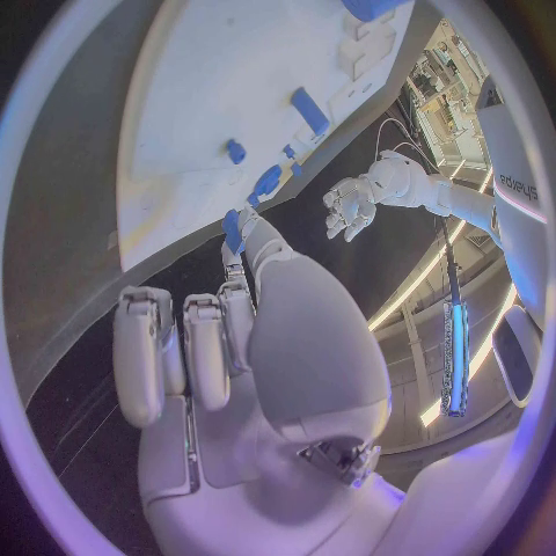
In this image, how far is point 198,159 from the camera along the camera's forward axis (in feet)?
0.320

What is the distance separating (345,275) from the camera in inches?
44.87

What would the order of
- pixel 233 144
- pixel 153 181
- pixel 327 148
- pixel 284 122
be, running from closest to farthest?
pixel 153 181 < pixel 233 144 < pixel 284 122 < pixel 327 148

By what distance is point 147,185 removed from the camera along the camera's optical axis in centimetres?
8.5

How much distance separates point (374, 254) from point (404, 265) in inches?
13.38

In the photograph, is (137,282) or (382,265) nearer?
(137,282)

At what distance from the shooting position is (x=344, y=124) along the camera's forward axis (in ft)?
0.961

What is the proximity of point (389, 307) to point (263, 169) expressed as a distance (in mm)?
2619

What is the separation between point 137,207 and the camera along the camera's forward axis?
0.091 meters

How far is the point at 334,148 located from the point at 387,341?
10.355 ft

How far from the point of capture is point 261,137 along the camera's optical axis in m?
0.136

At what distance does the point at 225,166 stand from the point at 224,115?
59mm

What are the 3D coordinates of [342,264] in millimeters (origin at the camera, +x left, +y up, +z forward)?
(-529, 81, 1117)

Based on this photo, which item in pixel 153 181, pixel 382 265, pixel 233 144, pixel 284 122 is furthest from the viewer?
pixel 382 265

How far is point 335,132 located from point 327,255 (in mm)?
855

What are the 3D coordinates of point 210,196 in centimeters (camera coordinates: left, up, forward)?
(7.9, 8.3, 17.9)

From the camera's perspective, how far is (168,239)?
0.570 ft

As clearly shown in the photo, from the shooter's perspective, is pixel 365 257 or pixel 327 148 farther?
pixel 365 257

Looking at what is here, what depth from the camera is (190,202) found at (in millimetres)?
153

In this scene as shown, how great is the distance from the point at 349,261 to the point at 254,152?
3.680ft

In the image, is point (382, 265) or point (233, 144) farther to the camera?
point (382, 265)

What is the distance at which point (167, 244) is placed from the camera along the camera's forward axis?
0.182 metres

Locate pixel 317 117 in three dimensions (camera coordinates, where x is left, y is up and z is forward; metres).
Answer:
(-0.039, 0.110, 0.104)
